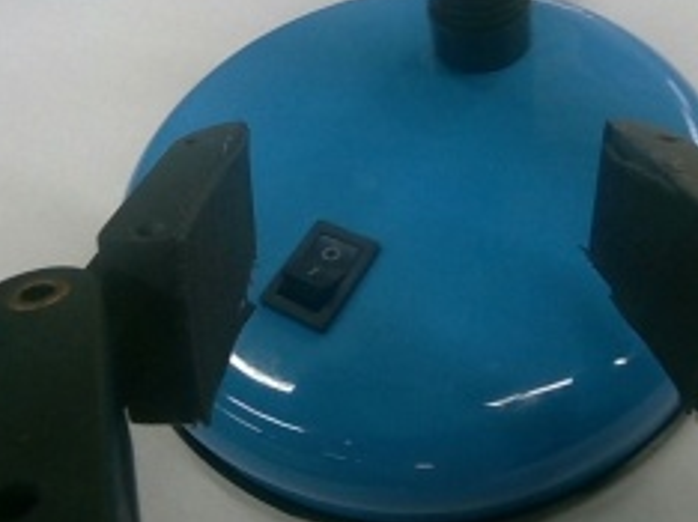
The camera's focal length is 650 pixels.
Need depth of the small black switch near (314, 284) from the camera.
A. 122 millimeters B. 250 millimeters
A. 122 millimeters
